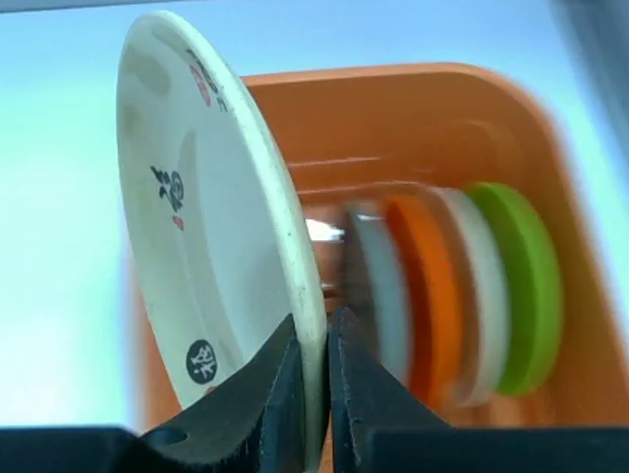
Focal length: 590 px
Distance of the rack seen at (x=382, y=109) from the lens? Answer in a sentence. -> Relative to the camera, the rack seen at (x=382, y=109) sits at a depth of 0.407 m.
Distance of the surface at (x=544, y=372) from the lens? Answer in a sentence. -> Relative to the camera, the surface at (x=544, y=372) sits at a depth of 0.355 m.
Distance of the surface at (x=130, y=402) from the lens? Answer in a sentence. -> Relative to the camera, the surface at (x=130, y=402) sits at a depth of 0.446 m.
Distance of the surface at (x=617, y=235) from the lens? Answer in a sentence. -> Relative to the camera, the surface at (x=617, y=235) sits at a depth of 0.534 m.
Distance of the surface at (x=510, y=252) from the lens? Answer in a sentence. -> Relative to the camera, the surface at (x=510, y=252) sits at a depth of 0.343 m.
